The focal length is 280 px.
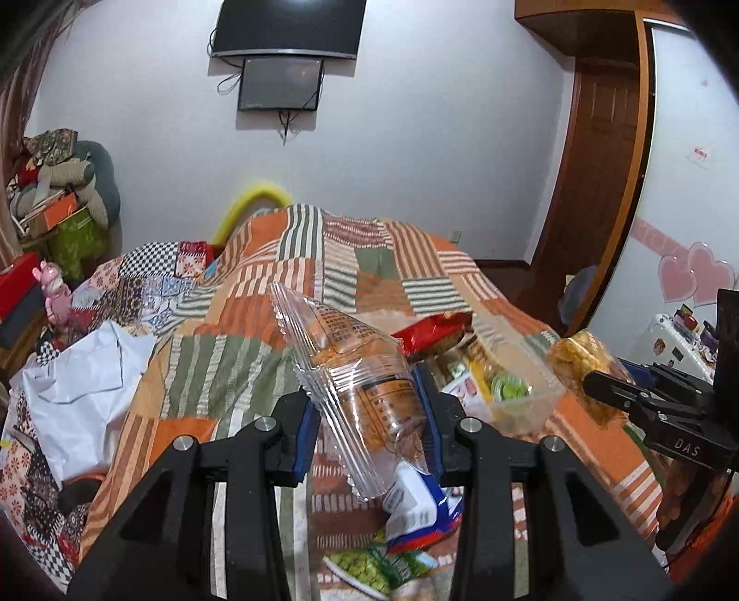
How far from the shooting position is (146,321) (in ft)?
2.082

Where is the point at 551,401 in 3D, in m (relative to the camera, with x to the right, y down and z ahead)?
(0.192, 0.109, 0.243)

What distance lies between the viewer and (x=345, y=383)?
8.9cm

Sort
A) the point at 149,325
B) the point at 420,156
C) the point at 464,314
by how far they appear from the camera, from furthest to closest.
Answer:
the point at 420,156 > the point at 149,325 > the point at 464,314

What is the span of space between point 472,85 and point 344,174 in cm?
100.3

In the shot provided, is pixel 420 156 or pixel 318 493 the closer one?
pixel 318 493

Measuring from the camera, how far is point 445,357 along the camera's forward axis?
344 mm

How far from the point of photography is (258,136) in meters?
1.184

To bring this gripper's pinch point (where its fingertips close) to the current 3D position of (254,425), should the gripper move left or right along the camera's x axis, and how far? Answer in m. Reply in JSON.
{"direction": "left", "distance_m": 0.035}

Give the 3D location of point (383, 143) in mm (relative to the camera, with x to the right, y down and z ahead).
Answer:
(72, -859, 1405)

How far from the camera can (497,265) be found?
2.196 metres

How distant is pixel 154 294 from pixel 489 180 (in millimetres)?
1989

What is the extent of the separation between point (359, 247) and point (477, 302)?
0.317 meters

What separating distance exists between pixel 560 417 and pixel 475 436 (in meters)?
0.338

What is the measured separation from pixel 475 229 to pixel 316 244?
5.316 feet

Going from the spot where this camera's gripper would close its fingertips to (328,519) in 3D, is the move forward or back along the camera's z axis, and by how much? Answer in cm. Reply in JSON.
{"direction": "forward", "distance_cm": 5.4}

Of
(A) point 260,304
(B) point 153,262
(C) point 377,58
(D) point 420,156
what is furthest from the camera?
(D) point 420,156

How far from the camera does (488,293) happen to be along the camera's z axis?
2.070 feet

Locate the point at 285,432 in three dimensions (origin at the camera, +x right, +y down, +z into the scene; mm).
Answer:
(-26, 40, 76)

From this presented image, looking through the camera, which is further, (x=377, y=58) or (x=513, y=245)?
(x=513, y=245)

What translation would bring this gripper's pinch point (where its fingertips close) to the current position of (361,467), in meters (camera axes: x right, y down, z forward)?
(-0.003, 0.021, -0.049)

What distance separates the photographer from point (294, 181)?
1385mm

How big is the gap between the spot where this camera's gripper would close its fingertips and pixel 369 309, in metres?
0.439

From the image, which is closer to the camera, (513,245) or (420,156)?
(420,156)

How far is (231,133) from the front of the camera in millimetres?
1123

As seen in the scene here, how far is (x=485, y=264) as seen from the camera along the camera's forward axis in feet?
7.040

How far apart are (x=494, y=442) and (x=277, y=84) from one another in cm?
147.6
